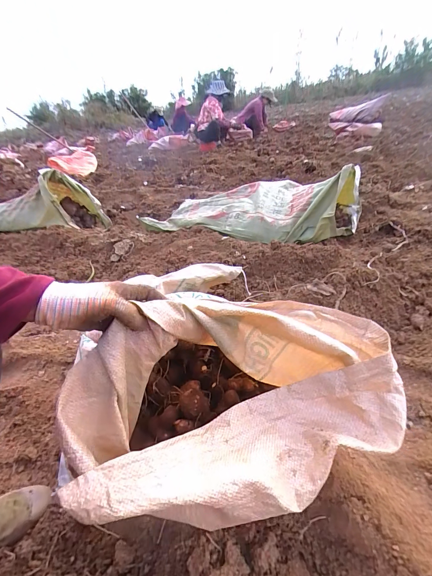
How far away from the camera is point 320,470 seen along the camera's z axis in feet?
1.22

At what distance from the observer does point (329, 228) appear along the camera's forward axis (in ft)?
4.08

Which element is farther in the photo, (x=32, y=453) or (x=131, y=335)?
(x=32, y=453)

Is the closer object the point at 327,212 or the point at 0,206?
the point at 327,212

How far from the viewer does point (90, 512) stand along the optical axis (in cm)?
32.0

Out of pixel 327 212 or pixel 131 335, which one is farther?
pixel 327 212

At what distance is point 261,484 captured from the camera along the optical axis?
36.0 centimetres

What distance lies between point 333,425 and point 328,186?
1.07m

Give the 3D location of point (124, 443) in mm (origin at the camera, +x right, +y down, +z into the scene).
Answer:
(-119, 203, 395)

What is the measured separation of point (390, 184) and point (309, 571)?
2035mm

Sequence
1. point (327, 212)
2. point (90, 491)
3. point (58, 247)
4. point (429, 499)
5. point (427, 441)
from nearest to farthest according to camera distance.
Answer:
point (90, 491) < point (429, 499) < point (427, 441) < point (327, 212) < point (58, 247)

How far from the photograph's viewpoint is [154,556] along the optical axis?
0.46 m

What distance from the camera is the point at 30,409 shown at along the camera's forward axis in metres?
0.72

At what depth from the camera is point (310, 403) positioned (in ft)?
1.45

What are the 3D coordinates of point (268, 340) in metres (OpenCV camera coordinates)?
(0.088, 0.088, 0.508)

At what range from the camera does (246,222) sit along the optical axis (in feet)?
4.33

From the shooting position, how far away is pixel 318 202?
4.100 feet

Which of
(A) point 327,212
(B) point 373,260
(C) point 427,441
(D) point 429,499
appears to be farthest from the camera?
(A) point 327,212

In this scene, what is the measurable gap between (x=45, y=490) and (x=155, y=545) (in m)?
0.24

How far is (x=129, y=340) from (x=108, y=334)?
0.03m

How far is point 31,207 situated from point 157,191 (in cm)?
87.3

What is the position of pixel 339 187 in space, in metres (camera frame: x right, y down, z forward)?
(0.498, -0.405, 1.221)

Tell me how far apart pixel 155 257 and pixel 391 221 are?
99.6 cm
